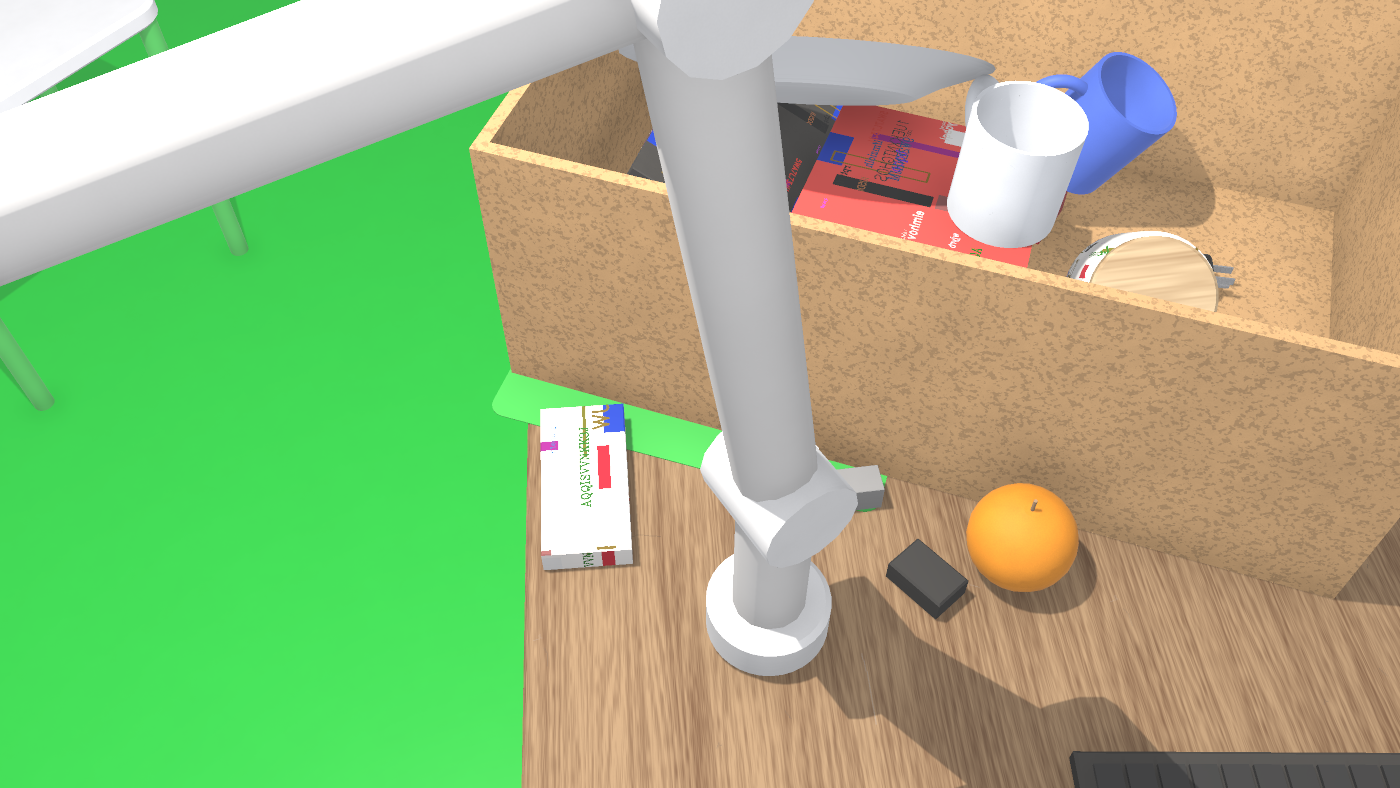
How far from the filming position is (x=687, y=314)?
0.819m

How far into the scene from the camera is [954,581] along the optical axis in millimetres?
804

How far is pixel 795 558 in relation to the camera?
68.0 cm

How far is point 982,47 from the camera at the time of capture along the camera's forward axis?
104.1 cm

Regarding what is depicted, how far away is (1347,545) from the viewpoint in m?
0.772

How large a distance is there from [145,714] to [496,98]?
1225 millimetres

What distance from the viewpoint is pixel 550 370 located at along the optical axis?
921 millimetres

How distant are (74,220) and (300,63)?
0.083 metres

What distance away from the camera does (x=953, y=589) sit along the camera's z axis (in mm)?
800

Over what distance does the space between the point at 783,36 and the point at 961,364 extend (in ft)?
1.333

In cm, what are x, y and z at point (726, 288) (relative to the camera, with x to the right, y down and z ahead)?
(1.1, -4.3, 50.2)

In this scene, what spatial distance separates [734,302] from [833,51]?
30.0 centimetres

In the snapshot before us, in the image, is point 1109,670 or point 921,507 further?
point 921,507

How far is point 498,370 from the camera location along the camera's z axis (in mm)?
1824

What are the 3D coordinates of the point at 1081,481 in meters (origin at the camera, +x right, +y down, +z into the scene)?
(0.253, 0.058, 0.812)

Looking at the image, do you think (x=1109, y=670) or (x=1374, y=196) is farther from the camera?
(x=1374, y=196)

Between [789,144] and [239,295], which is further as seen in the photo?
[239,295]
